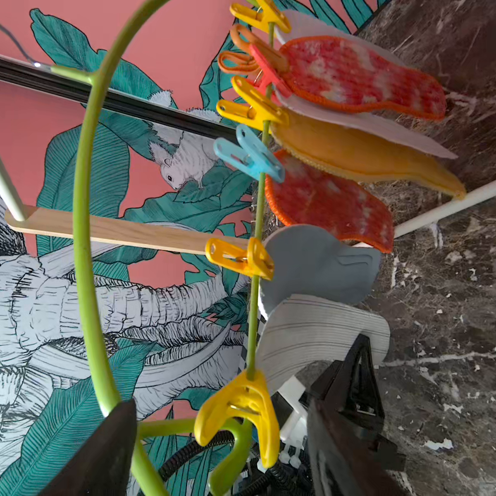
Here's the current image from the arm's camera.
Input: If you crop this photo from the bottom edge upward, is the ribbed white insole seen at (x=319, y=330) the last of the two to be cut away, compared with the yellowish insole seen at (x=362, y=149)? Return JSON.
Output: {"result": "no"}
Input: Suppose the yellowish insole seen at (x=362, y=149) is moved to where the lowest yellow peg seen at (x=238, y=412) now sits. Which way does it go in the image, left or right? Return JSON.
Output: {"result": "left"}
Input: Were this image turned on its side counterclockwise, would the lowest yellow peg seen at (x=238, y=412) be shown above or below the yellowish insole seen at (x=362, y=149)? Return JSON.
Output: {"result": "below"}
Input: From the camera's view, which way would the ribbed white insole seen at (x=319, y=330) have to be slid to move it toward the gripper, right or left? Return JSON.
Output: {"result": "left"}
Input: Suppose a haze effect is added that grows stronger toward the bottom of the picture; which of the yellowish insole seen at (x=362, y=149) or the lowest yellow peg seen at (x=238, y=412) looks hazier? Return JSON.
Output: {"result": "the lowest yellow peg"}
